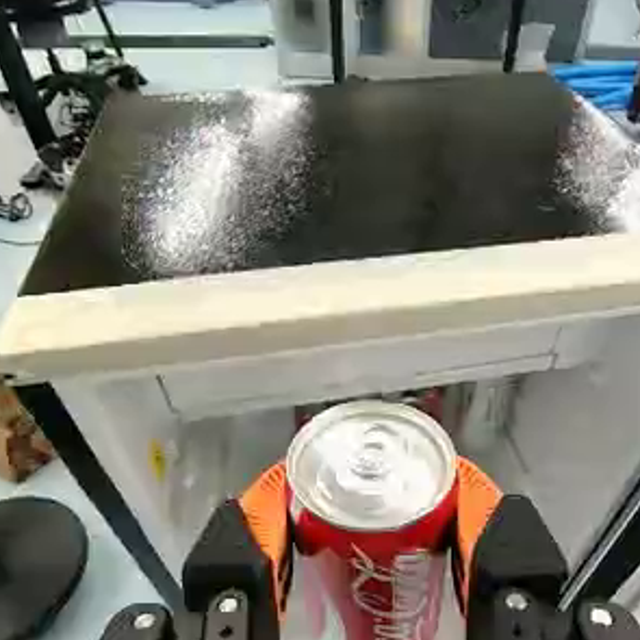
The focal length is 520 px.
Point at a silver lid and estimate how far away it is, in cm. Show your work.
Location: (374, 465)
Edge pixels: (287, 465), (454, 465)
Apparent size = 454 - 287 = 167 px
True size ≈ 5.5 cm
Distance from the camera = focal length · true size / apparent size = 520 · 5.5 / 167 = 17.1 cm
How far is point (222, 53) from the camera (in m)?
3.401
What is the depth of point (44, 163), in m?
2.067
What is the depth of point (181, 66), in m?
3.207
